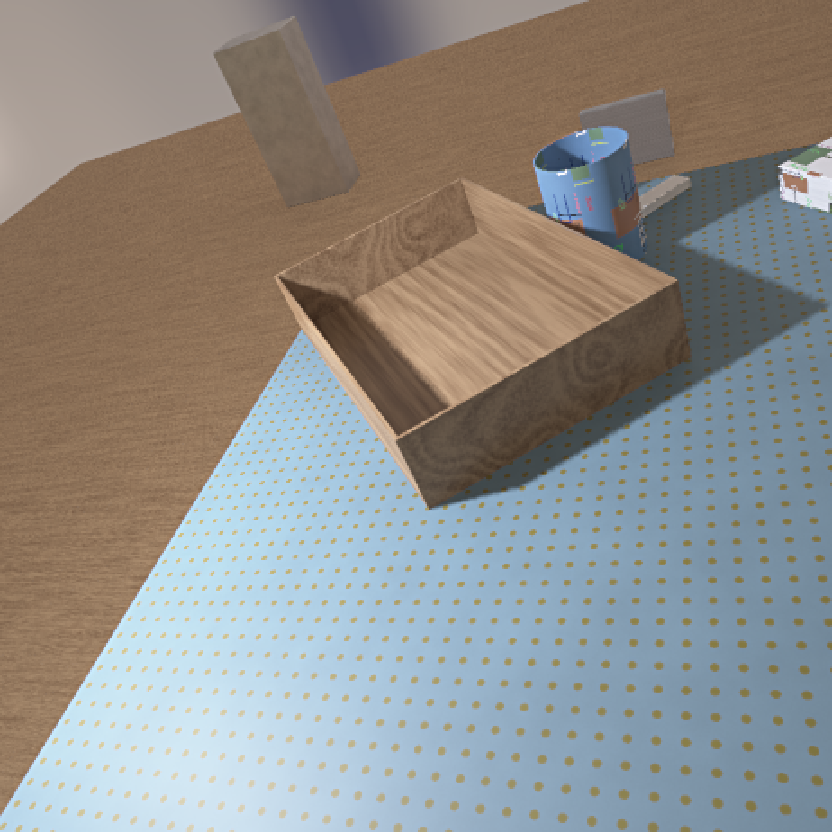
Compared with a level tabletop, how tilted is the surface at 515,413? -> 90 deg.
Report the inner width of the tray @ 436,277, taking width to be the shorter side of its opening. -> 216 mm.
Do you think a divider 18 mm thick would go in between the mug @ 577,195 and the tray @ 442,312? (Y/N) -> N.
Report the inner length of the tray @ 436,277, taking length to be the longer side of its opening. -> 347 mm.
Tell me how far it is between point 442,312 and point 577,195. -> 166 mm.
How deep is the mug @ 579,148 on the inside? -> 100 mm.
